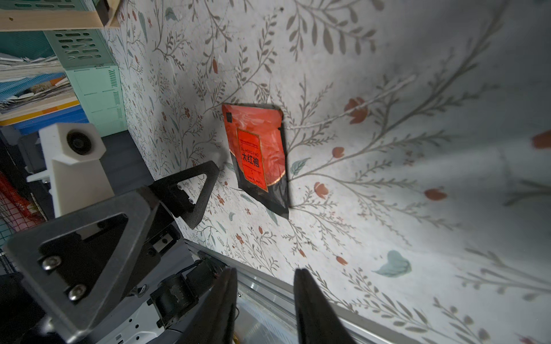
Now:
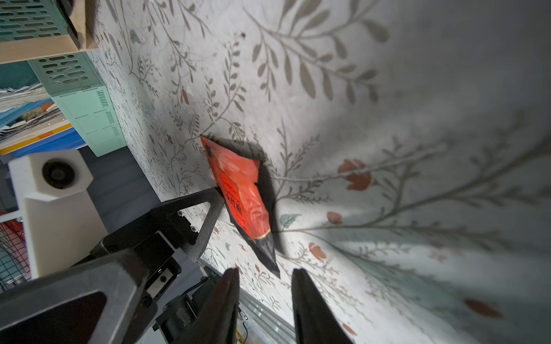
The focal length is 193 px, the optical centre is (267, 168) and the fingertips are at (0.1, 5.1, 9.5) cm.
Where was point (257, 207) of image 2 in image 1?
[276, 153]
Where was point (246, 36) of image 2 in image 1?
[284, 10]
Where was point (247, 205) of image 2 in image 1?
[266, 154]
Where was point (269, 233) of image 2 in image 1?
[282, 177]
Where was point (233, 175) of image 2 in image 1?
[256, 128]
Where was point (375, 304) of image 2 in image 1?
[364, 223]
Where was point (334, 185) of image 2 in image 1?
[340, 122]
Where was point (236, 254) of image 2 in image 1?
[239, 222]
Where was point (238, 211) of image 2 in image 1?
[254, 164]
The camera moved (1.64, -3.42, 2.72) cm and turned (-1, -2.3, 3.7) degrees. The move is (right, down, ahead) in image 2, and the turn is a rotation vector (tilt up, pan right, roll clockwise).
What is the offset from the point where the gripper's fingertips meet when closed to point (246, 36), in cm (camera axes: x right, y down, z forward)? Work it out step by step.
In image 1: (284, 10)
Lens distortion: small
Corrected for the turn = (284, 10) rotated by (1, 2.3, -3.7) degrees = (282, 3)
Parallax in x = 282 - 246 = 36 px
Pixels from centre = 282 - 267 = 15 px
Depth = (focal length × move right - pixels from centre × move ahead) / parallax = (193 × 1.64 - 15 × 2.72) / 36 = (316.52 - 40.8) / 36 = 275.72 / 36 = 7.7 cm
Right of the camera ≈ -0.8 cm
Down from the camera ≈ -4.9 cm
From the fingertips = (right, down, depth) - fingertips = (-0.8, -4.9, 7.7) - (0.1, 5.1, 9.5) = (-0.9, -10.0, -1.8) cm
Would closing now pinch that exact spot? no
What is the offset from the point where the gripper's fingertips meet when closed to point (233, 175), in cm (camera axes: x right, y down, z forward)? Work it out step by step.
In image 1: (256, 128)
Lens distortion: small, but non-square pixels can throw off triangulation
Depth ≈ 12.3 cm
Right of the camera = (x - centre x) × depth / focal length = (233 - 267) × 12.3 / 193 = -2.2 cm
Down from the camera = (y - centre y) × depth / focal length = (175 - 168) × 12.3 / 193 = 0.4 cm
From the fingertips = (right, down, depth) - fingertips = (-2.2, 0.4, 12.3) - (0.1, 5.1, 9.5) = (-2.3, -4.7, 2.8) cm
Would closing now pinch that exact spot? no
